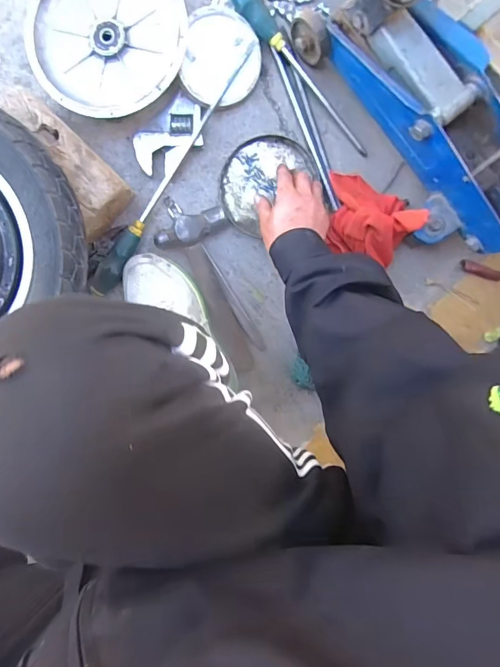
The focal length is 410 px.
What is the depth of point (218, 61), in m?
0.56
